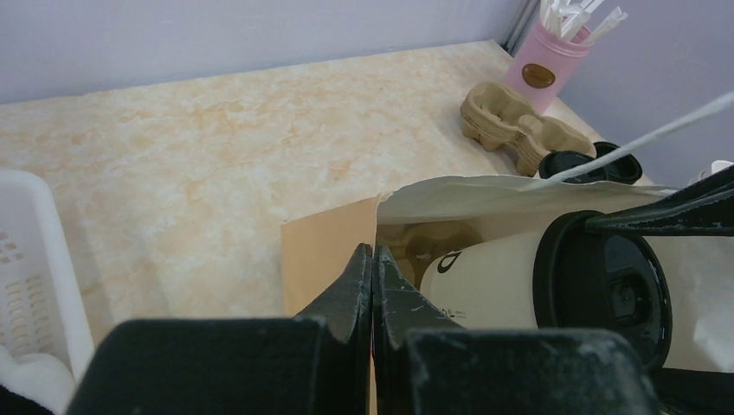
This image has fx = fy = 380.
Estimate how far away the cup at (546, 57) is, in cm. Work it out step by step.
Actual size ≈ 9.9 cm
Edges: (524, 41), (570, 75)
Size in pixels = sqrt((570 - 524)^2 + (75 - 41)^2) = 57 px
Depth = focal length * actual size / size in pixels = 380 * 9.9 / 57 = 66.0 cm
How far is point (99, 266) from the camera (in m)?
0.39
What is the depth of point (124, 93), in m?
0.54
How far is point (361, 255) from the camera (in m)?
0.13
